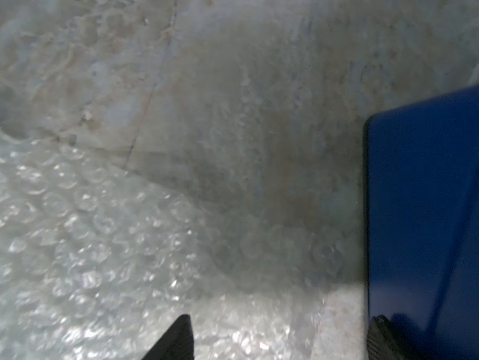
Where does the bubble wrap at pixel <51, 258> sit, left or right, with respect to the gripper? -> Left.
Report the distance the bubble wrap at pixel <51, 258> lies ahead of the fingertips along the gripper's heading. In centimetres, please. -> 1.8 centimetres.
